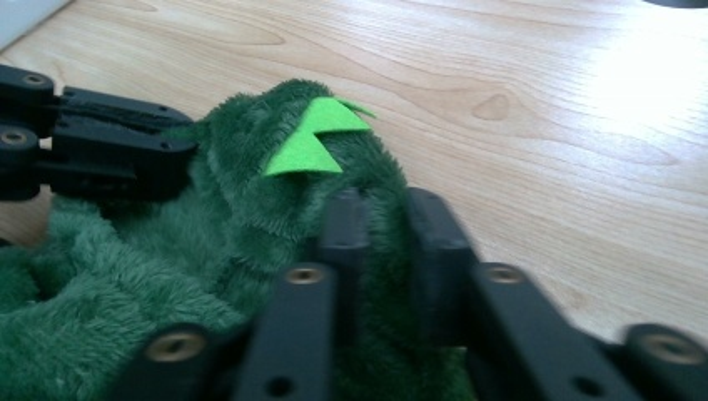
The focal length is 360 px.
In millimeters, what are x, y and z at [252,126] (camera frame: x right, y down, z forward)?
(-29, -21, 103)

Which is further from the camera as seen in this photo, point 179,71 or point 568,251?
point 179,71

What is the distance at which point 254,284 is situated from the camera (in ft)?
0.298

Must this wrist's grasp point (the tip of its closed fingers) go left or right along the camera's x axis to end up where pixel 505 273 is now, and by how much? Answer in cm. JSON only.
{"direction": "right", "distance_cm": 2.0}

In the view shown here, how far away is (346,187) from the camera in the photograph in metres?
0.092

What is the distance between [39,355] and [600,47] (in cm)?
20.1

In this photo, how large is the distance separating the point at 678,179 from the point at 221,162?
13.8 cm

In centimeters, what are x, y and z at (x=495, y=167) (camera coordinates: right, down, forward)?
(4.8, -1.1, 12.3)

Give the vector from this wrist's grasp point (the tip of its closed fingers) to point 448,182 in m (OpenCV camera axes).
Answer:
(0.023, -0.012, 0.010)

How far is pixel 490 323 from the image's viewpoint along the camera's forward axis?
0.060 m

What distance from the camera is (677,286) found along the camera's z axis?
0.312 ft

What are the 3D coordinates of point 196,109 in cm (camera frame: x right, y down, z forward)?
(-7.0, -4.1, 16.2)

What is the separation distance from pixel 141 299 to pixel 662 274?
0.444 ft

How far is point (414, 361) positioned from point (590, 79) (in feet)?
0.411

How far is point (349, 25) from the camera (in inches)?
6.95

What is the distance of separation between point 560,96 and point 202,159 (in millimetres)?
128

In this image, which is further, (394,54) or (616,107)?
(394,54)

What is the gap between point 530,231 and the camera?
109mm

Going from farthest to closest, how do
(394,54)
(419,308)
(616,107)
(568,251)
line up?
1. (394,54)
2. (616,107)
3. (568,251)
4. (419,308)

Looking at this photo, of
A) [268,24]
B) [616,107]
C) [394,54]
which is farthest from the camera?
[268,24]

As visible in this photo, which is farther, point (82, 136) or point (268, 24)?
point (268, 24)

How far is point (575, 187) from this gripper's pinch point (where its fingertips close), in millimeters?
62

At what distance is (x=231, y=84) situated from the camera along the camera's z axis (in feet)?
0.550

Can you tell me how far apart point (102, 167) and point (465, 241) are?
0.092 m

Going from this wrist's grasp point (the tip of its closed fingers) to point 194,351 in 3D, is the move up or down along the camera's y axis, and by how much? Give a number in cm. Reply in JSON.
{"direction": "down", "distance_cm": 1.6}

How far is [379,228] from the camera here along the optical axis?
8.8cm

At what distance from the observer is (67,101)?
0.101 meters
